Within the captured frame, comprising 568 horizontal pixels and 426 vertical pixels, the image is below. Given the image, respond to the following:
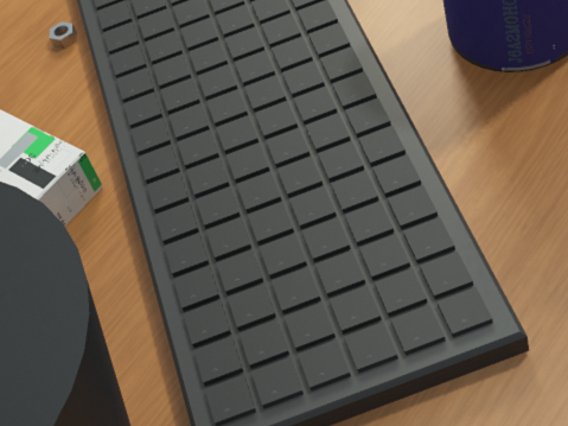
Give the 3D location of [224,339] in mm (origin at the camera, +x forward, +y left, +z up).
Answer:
(460, 23, -50)

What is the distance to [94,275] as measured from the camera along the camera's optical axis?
1.701 feet

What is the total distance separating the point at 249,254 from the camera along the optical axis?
1.589 feet

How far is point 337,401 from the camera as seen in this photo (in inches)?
17.13

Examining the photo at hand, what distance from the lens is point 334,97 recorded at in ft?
1.754

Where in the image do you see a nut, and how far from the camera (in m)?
(63, 35), 0.620 m

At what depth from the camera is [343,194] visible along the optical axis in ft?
1.619

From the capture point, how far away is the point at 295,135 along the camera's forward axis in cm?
52.1

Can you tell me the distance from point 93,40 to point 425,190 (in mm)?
210

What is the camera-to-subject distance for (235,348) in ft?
1.497

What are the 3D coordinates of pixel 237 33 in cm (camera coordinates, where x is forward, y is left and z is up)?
(57.3, 2.3, 8.8)

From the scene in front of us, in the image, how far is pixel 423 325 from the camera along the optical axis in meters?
0.443

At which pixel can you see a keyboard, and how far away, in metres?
(275, 183), 0.510 metres
